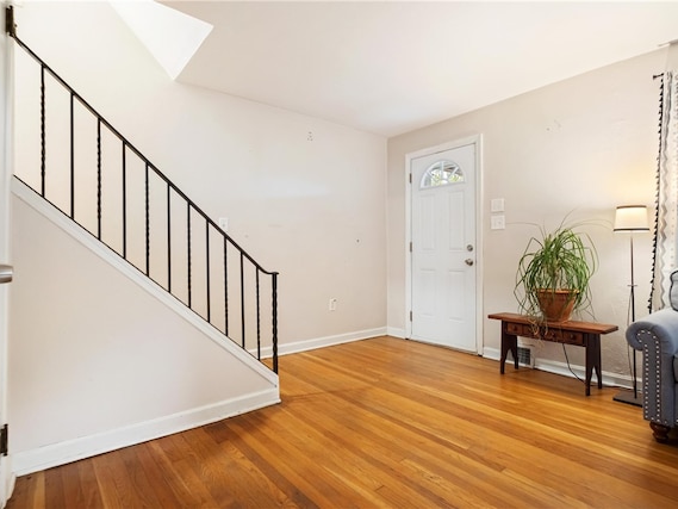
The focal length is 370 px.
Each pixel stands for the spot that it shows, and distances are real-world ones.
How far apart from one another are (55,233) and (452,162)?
3404 millimetres

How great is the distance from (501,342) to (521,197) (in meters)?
1.32

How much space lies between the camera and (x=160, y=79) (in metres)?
3.04

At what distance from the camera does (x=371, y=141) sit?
449 centimetres

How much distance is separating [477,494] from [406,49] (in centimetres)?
267

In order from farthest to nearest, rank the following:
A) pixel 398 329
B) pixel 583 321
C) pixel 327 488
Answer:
pixel 398 329
pixel 583 321
pixel 327 488

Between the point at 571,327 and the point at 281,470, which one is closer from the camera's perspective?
the point at 281,470

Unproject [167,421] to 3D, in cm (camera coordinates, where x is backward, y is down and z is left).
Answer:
(-207, 93, 95)

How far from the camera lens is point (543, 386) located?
276 cm

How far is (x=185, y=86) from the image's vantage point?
10.4ft

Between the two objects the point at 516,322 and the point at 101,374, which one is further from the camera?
the point at 516,322

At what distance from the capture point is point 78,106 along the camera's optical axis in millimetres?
2685

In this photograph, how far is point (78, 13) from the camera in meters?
2.70

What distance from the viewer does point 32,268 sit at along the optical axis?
174 cm

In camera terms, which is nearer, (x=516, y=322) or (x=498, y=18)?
(x=498, y=18)

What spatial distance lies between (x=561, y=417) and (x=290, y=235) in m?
2.71

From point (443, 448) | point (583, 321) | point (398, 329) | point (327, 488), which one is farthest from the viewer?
point (398, 329)

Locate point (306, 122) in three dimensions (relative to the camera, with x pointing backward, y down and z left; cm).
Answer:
(-393, -140, 34)

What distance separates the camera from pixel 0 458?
4.84 ft

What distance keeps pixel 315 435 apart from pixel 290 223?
88.0 inches

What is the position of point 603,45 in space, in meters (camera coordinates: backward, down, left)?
(-2.54, -1.45, -1.84)

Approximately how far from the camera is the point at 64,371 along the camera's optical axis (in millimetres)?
1805

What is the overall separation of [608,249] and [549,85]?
1466mm
